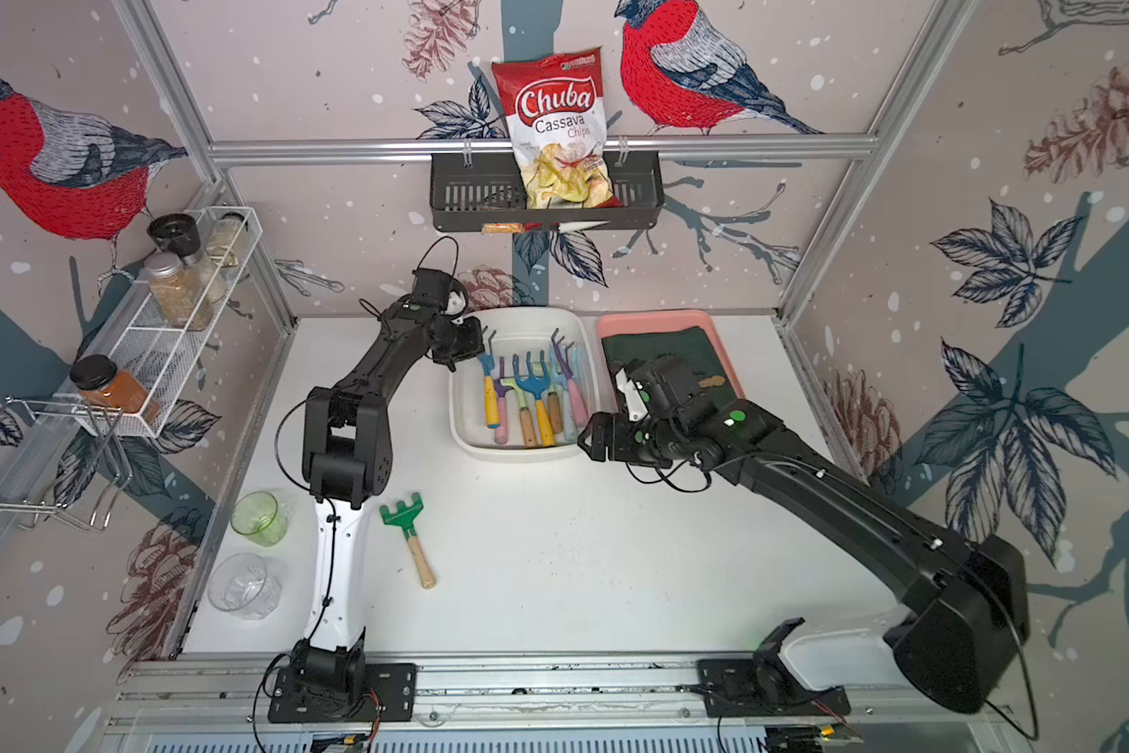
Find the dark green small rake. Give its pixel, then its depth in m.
(404, 515), 0.921 m
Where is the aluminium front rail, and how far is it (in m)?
(569, 691), 0.760 m
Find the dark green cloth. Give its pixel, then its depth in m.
(669, 353), 1.150 m
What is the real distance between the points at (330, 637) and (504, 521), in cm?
34.5
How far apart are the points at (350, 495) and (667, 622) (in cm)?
54.4
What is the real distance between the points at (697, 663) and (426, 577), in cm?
42.7
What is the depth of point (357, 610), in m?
0.67
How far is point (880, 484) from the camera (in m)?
0.97
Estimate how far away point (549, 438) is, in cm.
99.3
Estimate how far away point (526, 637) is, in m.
0.81
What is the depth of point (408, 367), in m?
0.74
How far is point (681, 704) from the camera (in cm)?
73.8
